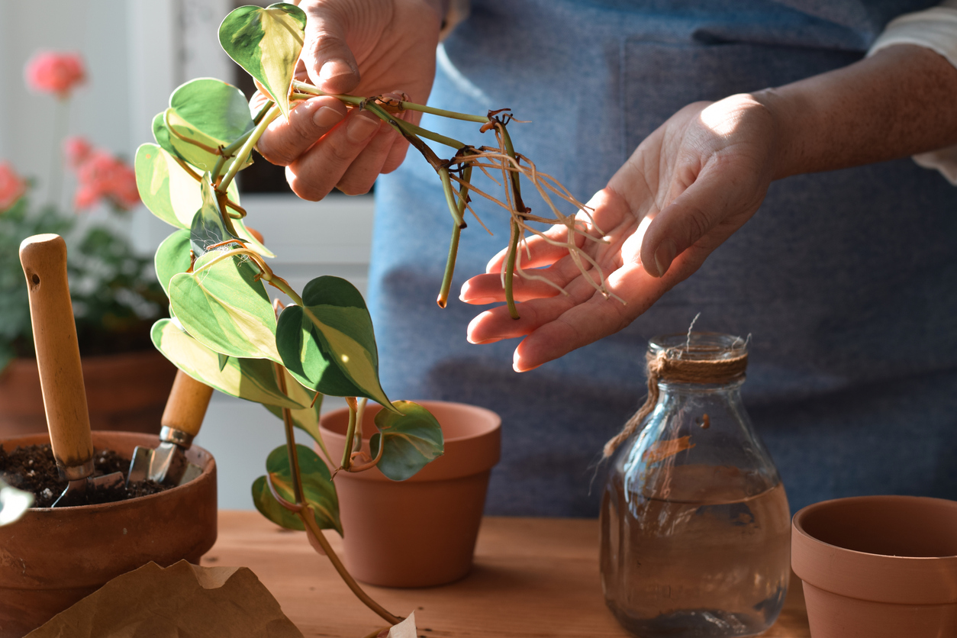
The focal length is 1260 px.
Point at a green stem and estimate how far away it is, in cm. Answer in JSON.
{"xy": [514, 223], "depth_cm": 61.0}
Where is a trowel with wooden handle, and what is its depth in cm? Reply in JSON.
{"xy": [60, 365], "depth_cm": 65.0}
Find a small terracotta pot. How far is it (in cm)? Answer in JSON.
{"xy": [419, 502], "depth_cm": 76.5}
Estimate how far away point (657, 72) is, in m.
0.993
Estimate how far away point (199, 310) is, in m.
0.619
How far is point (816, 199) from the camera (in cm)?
101.4
